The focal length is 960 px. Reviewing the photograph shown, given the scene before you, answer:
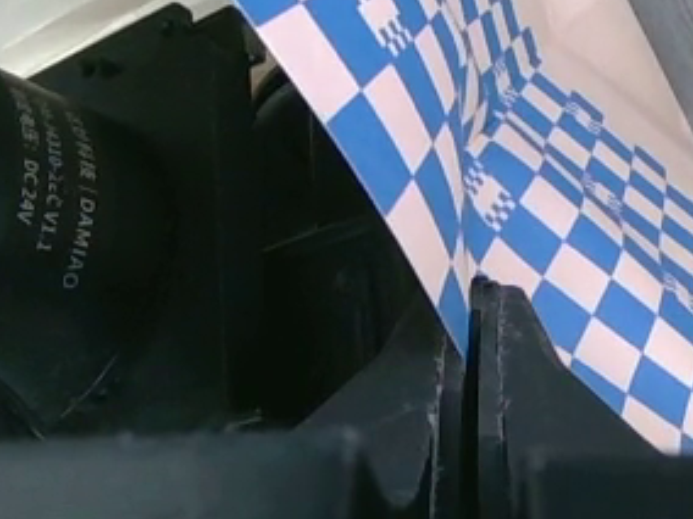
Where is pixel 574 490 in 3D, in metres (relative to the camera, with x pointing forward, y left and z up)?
(0.035, -0.008, -0.009)

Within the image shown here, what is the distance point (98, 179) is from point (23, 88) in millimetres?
17

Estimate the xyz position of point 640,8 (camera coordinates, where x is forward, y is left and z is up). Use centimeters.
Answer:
(38.2, -12.3, 10.5)

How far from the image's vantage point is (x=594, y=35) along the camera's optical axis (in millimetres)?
370

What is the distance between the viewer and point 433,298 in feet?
0.389

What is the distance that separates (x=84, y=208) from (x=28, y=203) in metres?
0.010

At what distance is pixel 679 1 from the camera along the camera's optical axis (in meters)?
0.378

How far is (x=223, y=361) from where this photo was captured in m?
0.151

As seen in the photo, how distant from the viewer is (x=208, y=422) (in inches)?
5.93

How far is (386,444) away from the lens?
8.4 centimetres

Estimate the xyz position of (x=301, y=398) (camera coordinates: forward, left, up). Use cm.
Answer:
(16.3, 0.7, -2.3)

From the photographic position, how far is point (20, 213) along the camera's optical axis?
0.451 feet

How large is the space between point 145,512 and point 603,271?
0.544 feet

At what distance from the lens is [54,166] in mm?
145

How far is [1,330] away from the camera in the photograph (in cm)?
13.9

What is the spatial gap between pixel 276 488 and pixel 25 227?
0.362 feet
